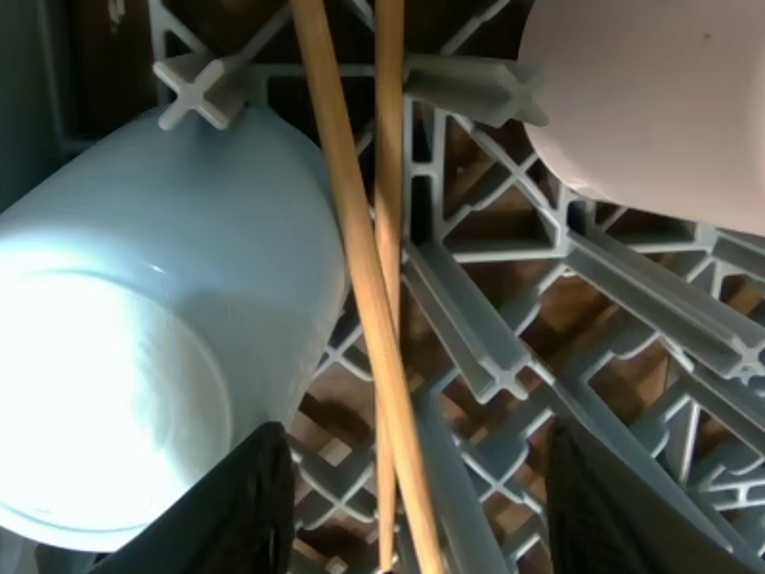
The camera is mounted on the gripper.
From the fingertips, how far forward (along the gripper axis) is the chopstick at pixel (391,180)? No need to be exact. About 3 in
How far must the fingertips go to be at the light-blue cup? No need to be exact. About 2 in
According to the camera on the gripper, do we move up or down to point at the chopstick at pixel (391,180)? Up
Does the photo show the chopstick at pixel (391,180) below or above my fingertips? Above
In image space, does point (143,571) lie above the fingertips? No
